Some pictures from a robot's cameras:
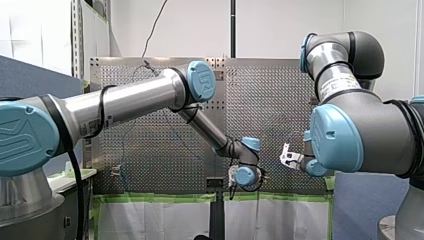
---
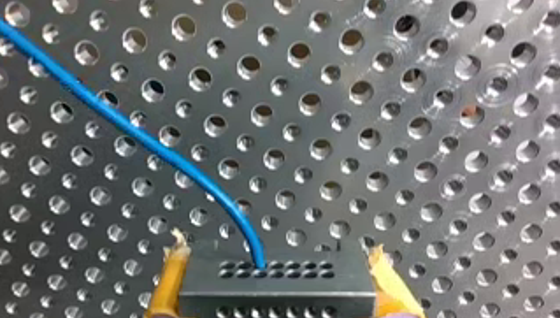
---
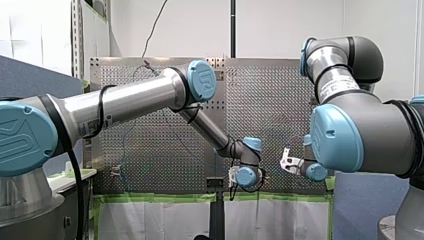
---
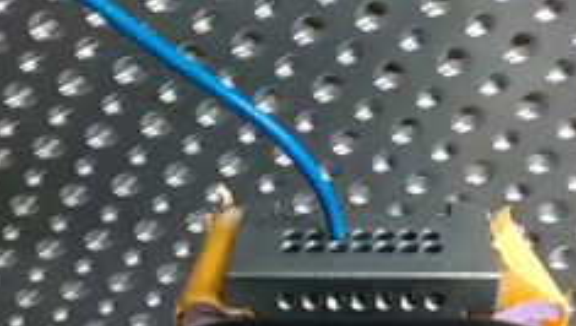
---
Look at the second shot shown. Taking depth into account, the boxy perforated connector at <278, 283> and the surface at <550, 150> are 15.6 cm apart.
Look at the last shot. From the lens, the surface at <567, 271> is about 25.2 cm away.
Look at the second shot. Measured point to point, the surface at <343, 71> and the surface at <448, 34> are 4.0 cm apart.
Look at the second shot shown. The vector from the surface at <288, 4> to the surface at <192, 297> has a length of 12.7 cm.
